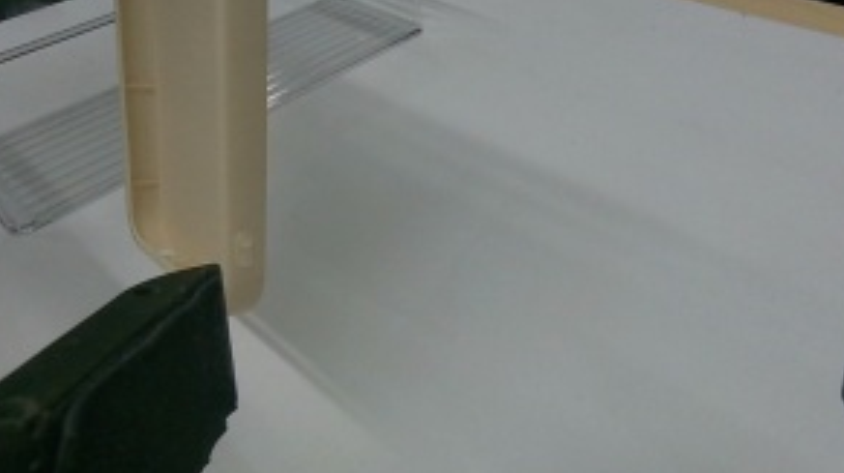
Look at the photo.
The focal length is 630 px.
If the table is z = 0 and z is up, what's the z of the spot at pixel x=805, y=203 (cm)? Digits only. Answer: 0.0
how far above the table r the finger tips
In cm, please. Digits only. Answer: 9.3
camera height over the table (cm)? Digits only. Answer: 17.6
